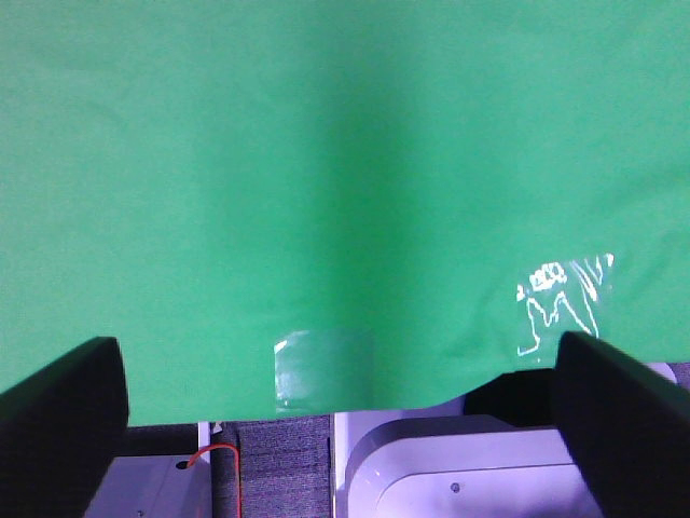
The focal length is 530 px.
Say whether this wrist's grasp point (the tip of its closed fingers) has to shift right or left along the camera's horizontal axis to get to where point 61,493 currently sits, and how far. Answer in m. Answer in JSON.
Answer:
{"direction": "left", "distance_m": 0.050}

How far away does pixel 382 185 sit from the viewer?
29.5 cm

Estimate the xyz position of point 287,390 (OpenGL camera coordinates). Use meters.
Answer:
(-0.033, -0.091, -0.315)

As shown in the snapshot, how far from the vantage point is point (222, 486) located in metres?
1.161

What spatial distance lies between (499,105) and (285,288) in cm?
15.5

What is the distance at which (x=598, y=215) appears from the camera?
303mm

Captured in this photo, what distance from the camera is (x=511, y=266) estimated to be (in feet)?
1.021

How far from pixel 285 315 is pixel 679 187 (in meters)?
0.236

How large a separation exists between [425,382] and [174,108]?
212 mm

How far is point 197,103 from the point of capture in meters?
0.279

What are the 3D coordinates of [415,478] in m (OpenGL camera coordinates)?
(0.046, -0.153, -0.338)

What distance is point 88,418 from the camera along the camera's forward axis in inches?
4.07

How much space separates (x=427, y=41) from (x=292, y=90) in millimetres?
76

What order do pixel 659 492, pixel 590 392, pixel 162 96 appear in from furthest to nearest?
pixel 162 96 > pixel 590 392 > pixel 659 492

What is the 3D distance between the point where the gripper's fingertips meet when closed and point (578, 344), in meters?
0.051

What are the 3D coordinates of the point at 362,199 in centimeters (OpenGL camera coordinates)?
(1.1, 2.0, -29.6)

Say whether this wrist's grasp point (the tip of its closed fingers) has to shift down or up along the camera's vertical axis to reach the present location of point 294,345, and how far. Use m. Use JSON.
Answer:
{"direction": "down", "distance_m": 0.033}

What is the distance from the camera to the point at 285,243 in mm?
294

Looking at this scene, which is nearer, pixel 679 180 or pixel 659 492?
pixel 659 492

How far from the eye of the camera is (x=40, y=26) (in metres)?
0.269

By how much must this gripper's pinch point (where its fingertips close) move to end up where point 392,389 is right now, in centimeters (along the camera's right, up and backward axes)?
(3.0, -6.1, -20.2)

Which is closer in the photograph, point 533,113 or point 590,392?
point 590,392

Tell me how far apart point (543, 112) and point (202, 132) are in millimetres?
185

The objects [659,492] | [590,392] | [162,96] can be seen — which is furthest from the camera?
[162,96]

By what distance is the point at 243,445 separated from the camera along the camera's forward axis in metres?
1.147

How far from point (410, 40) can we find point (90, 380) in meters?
0.237
